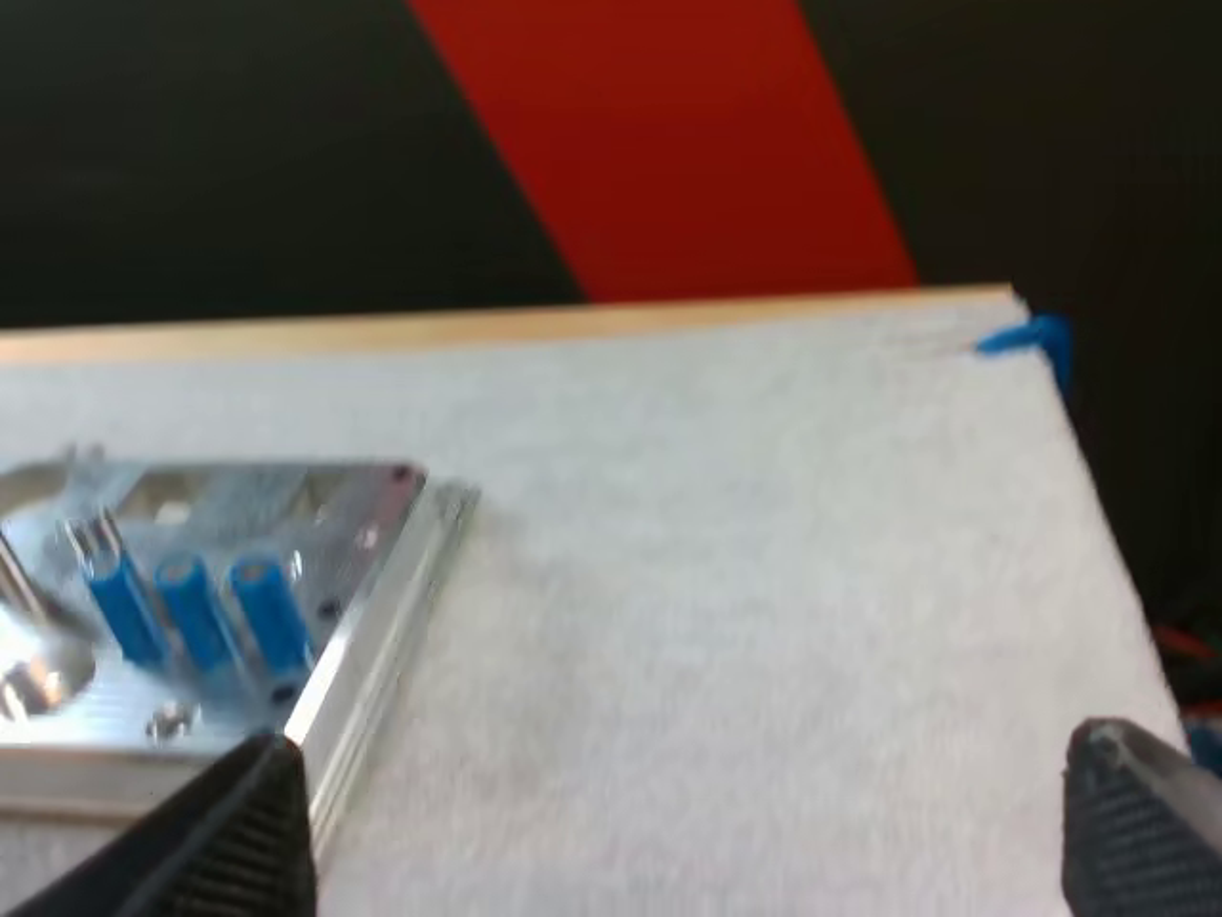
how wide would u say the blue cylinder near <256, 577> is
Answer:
1.8 centimeters
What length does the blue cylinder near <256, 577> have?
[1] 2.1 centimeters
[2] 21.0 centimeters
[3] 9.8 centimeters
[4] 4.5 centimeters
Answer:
[4] 4.5 centimeters
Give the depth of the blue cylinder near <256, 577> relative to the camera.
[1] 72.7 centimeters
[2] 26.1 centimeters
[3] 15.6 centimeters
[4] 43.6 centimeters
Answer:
[4] 43.6 centimeters
